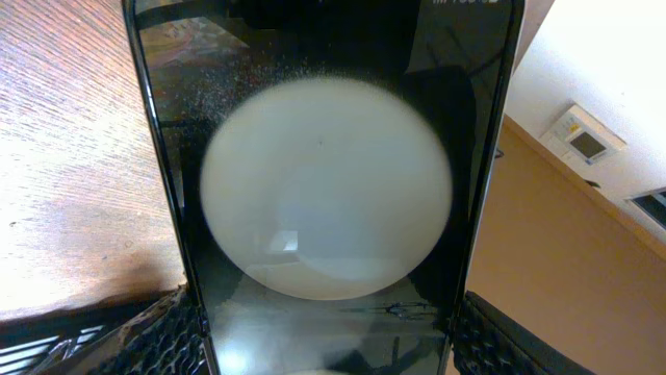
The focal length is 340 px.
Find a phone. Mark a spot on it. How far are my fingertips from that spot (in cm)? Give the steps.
Where the fingertips would meet: pixel (330, 307), depth ≈ 9.5 cm
Phone: pixel (246, 57), depth ≈ 6.8 cm
Ahead = object depth − fingertip depth = 6.8 − 9.5 = -2.7 cm
Right of the fingertips ≈ -1.7 cm
Down from the fingertips ≈ -6.0 cm
Straight-line distance = √(ahead² + right² + down²) = √((-2.7)² + (-1.7)² + (-6.0)²) = 6.8 cm
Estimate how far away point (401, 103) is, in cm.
7.2
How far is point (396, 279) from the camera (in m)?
0.091
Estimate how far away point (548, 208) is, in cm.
81.5
